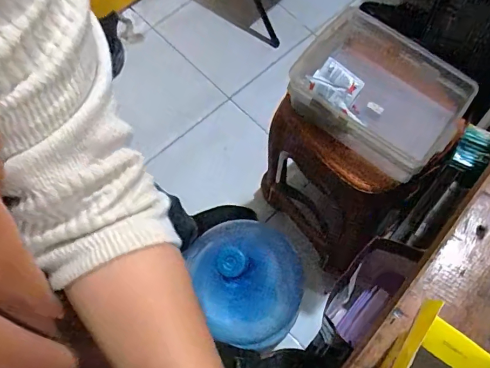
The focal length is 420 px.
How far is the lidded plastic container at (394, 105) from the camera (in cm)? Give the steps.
Endpoints: (308, 45), (450, 142)
True size ≈ 30.7 cm
Apparent size = √((450 - 308)² + (142 - 45)²) = 172 px
Depth = focal length · true size / apparent size = 420 · 30.7 / 172 = 75.0 cm
